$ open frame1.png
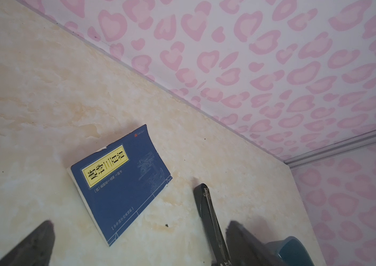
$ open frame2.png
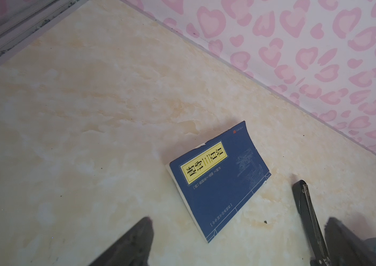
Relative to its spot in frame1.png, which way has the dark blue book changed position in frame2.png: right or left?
right
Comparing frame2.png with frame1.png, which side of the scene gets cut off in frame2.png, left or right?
right
